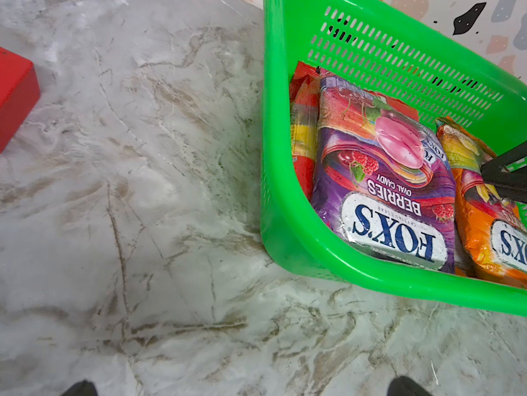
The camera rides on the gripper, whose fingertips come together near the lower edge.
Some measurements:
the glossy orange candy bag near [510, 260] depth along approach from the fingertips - 12.7 cm
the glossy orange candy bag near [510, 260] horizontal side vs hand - right
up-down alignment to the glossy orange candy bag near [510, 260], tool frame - down by 3.6 cm
